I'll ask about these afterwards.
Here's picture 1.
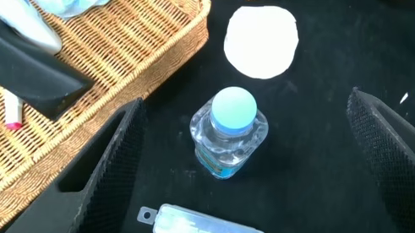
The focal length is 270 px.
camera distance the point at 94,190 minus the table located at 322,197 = -25 cm
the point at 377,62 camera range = 39 cm
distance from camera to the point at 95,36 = 37 cm
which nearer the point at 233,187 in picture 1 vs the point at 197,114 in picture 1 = the point at 197,114 in picture 1
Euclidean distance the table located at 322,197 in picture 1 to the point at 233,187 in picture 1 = 11 cm
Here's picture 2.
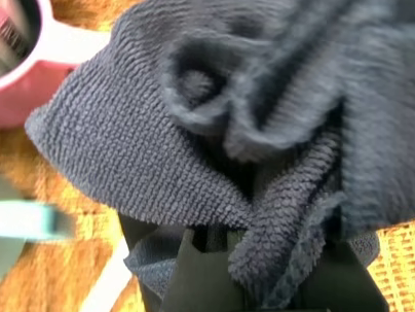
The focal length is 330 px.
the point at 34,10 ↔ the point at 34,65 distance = 5 cm
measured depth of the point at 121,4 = 24 cm
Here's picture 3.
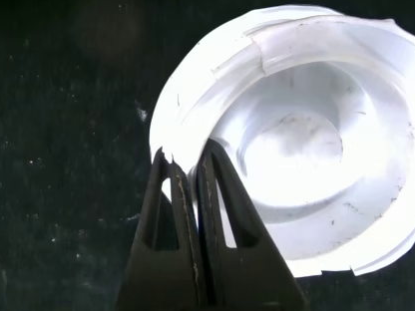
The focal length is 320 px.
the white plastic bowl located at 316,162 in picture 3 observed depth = 13 cm
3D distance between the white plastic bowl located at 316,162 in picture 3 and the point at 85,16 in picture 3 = 10 cm
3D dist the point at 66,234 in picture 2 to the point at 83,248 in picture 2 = 6 cm
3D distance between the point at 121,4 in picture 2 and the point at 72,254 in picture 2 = 17 cm
